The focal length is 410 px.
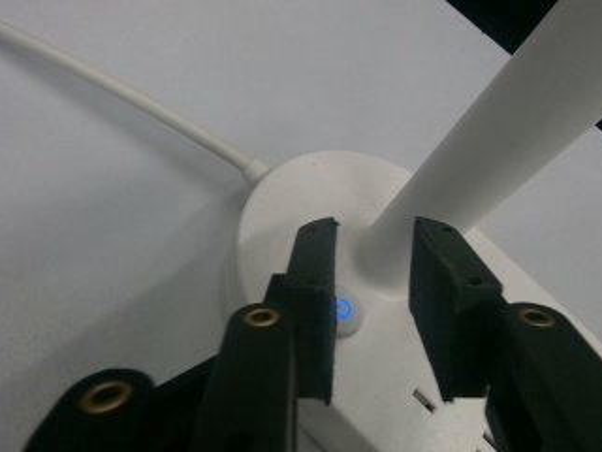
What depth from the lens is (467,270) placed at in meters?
0.07

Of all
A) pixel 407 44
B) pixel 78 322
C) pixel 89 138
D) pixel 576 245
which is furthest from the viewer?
pixel 407 44

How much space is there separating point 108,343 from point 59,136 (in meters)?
0.08

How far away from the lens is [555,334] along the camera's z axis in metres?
0.06

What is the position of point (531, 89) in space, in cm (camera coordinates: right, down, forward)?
(4.4, -2.6, 7.4)

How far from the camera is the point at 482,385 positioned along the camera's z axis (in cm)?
7.4

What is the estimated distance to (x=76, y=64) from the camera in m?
0.17

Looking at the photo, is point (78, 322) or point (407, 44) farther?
point (407, 44)

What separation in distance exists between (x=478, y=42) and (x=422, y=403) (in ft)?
1.07

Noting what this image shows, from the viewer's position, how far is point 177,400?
0.06 metres

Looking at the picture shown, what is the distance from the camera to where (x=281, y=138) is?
20.1 centimetres

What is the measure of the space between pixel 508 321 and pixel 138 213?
131 mm

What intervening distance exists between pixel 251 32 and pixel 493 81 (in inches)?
7.36

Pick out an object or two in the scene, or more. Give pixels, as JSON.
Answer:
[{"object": "white cord", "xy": [108, 85]}, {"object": "power button", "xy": [343, 309]}]

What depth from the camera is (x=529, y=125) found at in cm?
7.8

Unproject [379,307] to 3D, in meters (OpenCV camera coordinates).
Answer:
(0.025, 0.026, 0.128)

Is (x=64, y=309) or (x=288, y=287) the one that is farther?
(x=64, y=309)

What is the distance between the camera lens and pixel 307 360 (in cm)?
7.6
